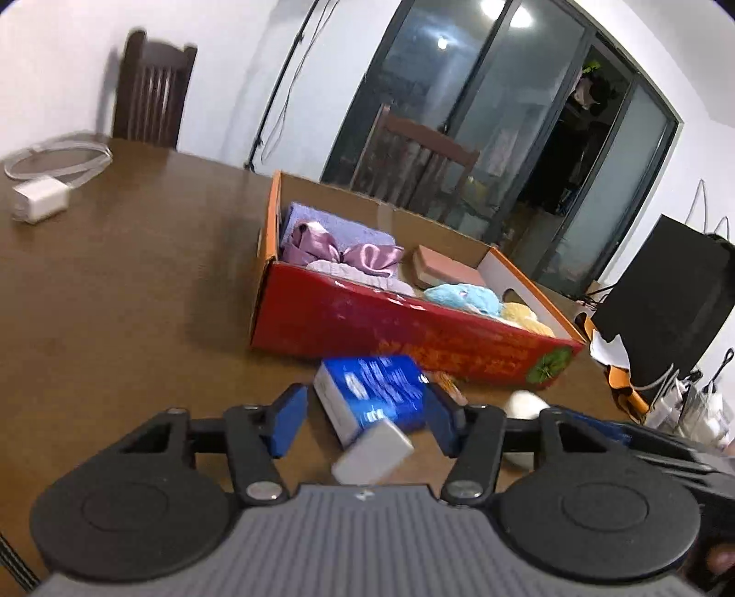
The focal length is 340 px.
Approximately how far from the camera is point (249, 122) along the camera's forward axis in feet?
5.160

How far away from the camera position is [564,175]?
207.5 cm

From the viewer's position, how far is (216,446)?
84 mm

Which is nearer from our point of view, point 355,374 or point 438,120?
point 355,374

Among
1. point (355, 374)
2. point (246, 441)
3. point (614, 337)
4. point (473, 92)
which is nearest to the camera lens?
point (246, 441)

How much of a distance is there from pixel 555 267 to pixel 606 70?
168.3 centimetres

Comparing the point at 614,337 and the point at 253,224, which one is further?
the point at 614,337

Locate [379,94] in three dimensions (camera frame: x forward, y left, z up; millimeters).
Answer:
(1678, -76, 1196)

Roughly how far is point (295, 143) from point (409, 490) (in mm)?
1894

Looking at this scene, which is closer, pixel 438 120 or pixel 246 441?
pixel 246 441

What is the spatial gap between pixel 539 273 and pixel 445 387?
2496mm

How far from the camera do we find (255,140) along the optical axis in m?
1.509

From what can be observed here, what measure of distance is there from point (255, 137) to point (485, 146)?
137.4 cm

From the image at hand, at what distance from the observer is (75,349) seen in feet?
0.504

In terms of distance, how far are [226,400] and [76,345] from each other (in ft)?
0.351

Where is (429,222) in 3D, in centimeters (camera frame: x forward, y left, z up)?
(43.7, -8.3, 11.0)

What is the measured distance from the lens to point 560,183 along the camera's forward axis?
2.109m

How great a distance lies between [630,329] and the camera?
0.545 m

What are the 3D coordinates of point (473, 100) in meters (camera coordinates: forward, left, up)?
(1.722, -0.648, 1.231)

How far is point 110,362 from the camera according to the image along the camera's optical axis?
162 mm

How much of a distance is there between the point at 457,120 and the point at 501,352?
6.239 feet

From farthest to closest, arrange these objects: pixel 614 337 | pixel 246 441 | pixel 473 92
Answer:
1. pixel 473 92
2. pixel 614 337
3. pixel 246 441

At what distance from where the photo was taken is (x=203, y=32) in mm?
1120
